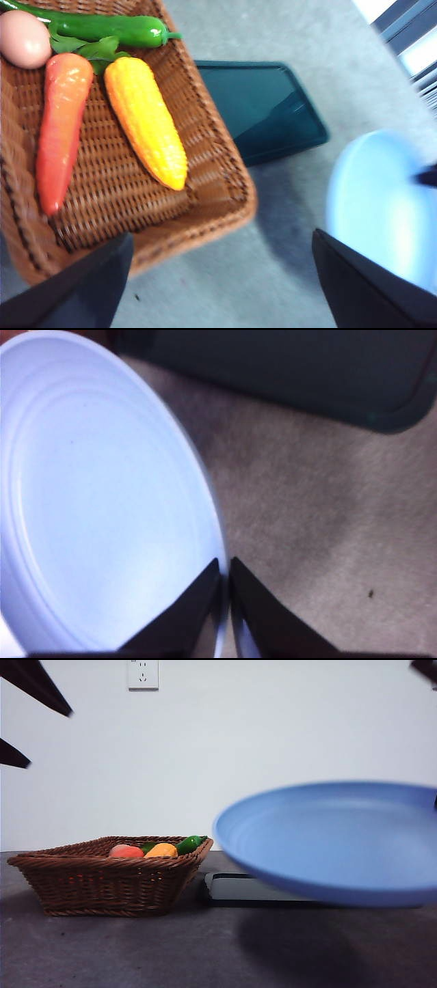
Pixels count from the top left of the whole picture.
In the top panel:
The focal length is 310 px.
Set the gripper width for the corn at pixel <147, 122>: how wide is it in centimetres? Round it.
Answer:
5
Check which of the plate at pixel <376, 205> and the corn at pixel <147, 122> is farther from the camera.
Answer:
plate
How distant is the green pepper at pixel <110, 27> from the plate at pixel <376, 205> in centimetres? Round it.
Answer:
34
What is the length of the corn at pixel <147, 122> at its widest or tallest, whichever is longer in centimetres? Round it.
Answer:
14
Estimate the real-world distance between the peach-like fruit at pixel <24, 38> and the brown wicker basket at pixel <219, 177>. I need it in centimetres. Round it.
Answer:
21
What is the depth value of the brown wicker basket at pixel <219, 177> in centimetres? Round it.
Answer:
31
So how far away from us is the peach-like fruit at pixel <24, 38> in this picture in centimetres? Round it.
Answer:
26
